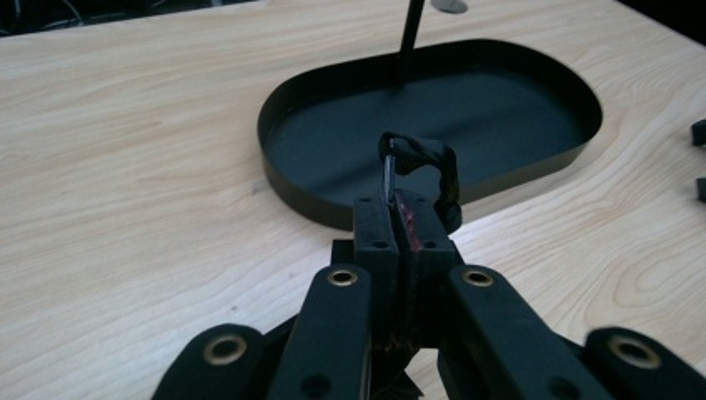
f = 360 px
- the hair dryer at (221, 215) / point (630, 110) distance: Not in the image
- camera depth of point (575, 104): 33.9 cm
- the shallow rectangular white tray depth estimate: No shallow rectangular white tray in view
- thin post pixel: (408, 32)
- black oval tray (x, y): (287, 179)
